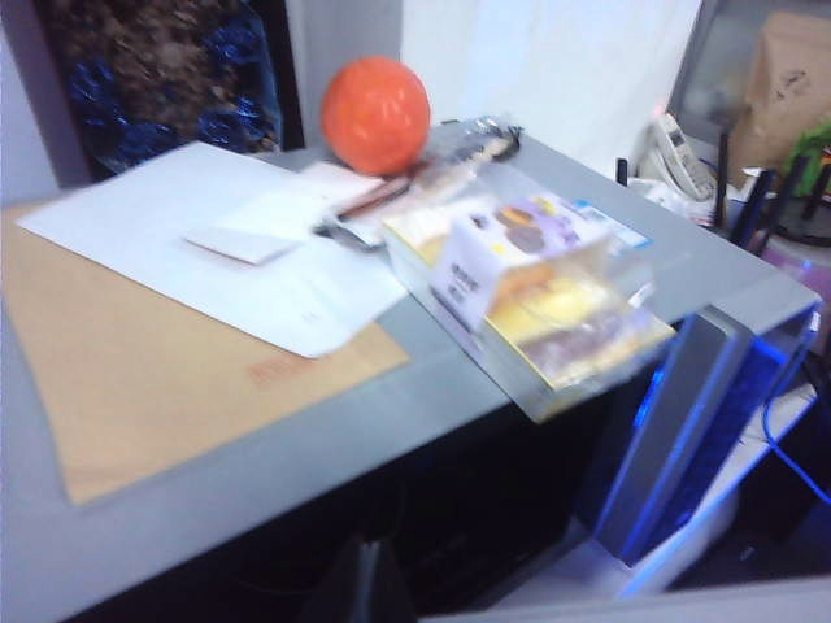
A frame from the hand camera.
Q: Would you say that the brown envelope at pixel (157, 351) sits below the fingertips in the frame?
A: no
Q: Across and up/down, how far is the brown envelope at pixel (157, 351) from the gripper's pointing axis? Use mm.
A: left by 114 millimeters and down by 65 millimeters
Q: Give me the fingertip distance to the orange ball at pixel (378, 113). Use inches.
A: 13.3 inches
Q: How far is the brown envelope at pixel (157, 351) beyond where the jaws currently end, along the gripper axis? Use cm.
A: 16.0 centimeters
